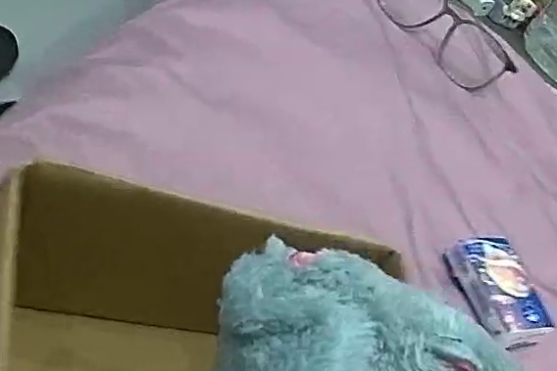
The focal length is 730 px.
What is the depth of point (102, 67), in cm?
39.2
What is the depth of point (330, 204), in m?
0.426
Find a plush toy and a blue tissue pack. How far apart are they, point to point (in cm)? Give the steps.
Plush toy: at (327, 338), depth ≈ 15.3 cm
Blue tissue pack: at (484, 267), depth ≈ 44.5 cm
Difference in the image plane ≈ 10.3 cm
Depth difference = 44.5 − 15.3 = 29.2 cm
Straight-line distance = √(difference in the image plane² + depth difference²) = √(10.3² + 29.2²) = 31.0 cm
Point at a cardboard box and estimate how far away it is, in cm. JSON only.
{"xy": [81, 294], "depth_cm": 28.1}
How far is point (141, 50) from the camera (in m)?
0.414
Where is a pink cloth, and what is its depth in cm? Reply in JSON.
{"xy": [262, 86], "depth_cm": 44.5}
